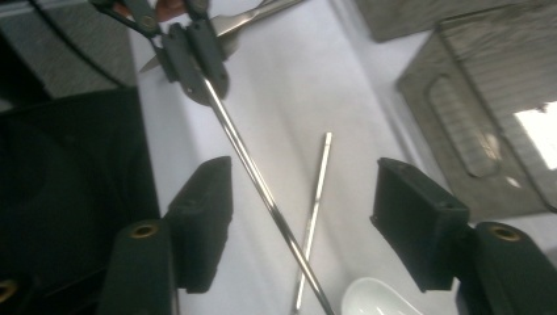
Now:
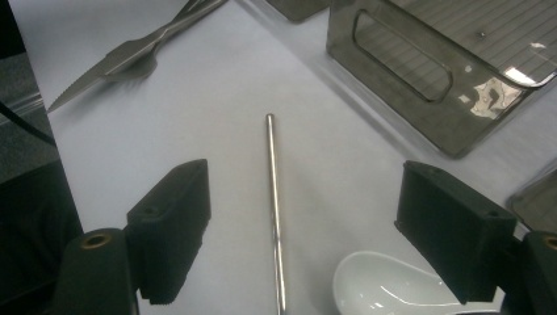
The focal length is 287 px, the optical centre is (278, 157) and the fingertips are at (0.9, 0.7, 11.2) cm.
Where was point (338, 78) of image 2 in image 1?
[397, 113]
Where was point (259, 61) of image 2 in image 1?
[332, 72]
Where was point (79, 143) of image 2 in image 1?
[161, 106]
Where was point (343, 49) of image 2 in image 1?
[413, 92]
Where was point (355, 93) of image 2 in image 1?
[407, 134]
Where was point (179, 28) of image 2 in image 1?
[267, 13]
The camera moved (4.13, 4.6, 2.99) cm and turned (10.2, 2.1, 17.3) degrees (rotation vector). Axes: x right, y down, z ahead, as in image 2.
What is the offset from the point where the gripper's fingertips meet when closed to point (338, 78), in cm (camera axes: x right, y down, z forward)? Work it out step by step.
Same point in image 1: (397, 113)
Lens distortion: small
With the camera's turn undone = (397, 113) rotated by (-10.2, -2.1, -17.3) degrees = (372, 133)
Parallax in y = 133 − 78 = 55 px
Pixels from centre = 133 − 157 = -24 px
Depth = (focal length × move down − pixels from centre × move ahead) / parallax = (287 × 4.6 − (-24) × 2.99) / 55 = (1320.2 − (-71.76)) / 55 = 1391.96 / 55 = 25.3 cm
Right of the camera = (x − centre x) × depth / focal length = (338 − 278) × 25.3 / 287 = 5.3 cm
Down from the camera = (y − centre y) × depth / focal length = (78 − 157) × 25.3 / 287 = -7.0 cm
Offset = (right, down, depth) − fingertips = (5.3, -7.0, 25.3) − (0.9, 0.7, 11.2) = (4.4, -7.7, 14.1) cm
If I closed now, would that point be between the fingertips? no
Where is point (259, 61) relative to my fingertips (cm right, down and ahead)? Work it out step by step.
Same point in image 1: (332, 72)
Lens distortion: small
With the camera's turn undone = (332, 72) rotated by (-10.2, -2.1, -17.3) degrees = (300, 115)
Parallax in y = 115 − 61 = 54 px
Pixels from centre = 115 − 157 = -42 px
Depth = (focal length × move down − pixels from centre × move ahead) / parallax = (287 × 4.6 − (-42) × 2.99) / 54 = (1320.2 − (-125.58)) / 54 = 1445.78 / 54 = 26.8 cm
Right of the camera = (x − centre x) × depth / focal length = (259 − 278) × 26.8 / 287 = -1.8 cm
Down from the camera = (y − centre y) × depth / focal length = (61 − 157) × 26.8 / 287 = -9.0 cm
Offset = (right, down, depth) − fingertips = (-1.8, -9.0, 26.8) − (0.9, 0.7, 11.2) = (-2.7, -9.7, 15.6) cm
If I closed now, would that point be between the fingertips? no
